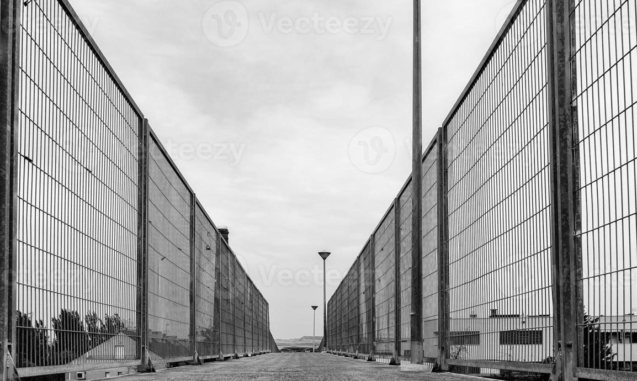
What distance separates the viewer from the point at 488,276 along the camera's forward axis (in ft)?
42.5

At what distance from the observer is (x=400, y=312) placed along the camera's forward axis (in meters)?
25.4

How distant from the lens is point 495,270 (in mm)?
12430

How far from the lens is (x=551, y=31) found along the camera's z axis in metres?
9.06

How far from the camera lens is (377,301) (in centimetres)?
3412

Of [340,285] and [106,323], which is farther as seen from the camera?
[340,285]

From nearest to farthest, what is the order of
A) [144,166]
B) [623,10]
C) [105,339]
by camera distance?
1. [623,10]
2. [105,339]
3. [144,166]

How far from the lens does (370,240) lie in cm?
3852

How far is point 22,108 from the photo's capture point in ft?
30.9

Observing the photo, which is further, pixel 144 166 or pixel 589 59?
pixel 144 166

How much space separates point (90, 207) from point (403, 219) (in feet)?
45.1

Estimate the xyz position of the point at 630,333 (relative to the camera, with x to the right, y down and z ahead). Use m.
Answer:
(2.69, 1.23, 6.95)

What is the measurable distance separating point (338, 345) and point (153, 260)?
159ft

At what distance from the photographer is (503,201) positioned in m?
11.8

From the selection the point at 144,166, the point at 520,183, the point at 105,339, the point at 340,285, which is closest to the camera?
the point at 520,183

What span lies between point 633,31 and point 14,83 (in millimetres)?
6429

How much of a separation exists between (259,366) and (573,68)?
43.0 ft

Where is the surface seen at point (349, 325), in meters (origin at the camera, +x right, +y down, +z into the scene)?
(2.01, 8.87, 52.80)

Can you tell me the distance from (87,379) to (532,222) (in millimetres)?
7009

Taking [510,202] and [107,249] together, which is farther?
[107,249]

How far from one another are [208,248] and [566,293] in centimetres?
2397

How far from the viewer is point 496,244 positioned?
12308 millimetres

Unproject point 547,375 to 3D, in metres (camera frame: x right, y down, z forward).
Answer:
(2.82, 2.28, 9.94)
